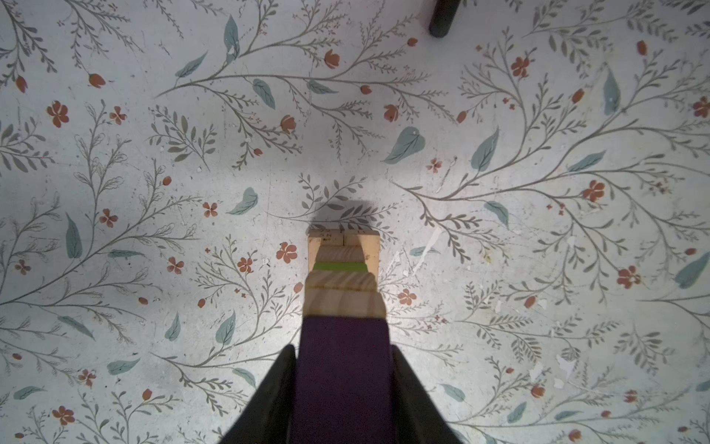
The gap between the jaw tips and the dark purple block at (344, 369) is about 20 mm.
